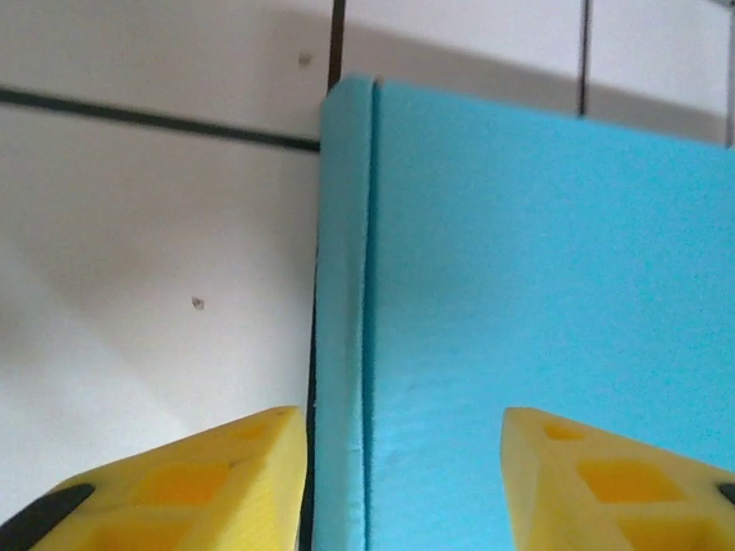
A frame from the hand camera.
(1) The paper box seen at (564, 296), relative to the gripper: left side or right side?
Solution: Right, no doubt.
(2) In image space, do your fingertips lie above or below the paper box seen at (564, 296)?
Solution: The fingertips appear below the paper box seen at (564, 296) in the picture.
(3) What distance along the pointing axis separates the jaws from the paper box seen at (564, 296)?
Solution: Still 6.0 cm.
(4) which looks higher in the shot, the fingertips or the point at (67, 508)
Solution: The fingertips are higher in the shot.
